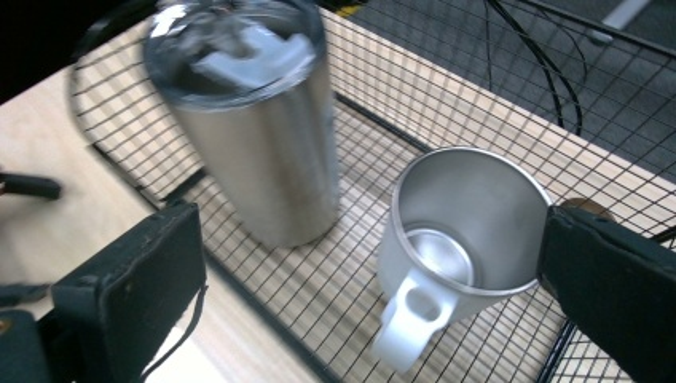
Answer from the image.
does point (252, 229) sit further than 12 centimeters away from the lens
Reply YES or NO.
YES

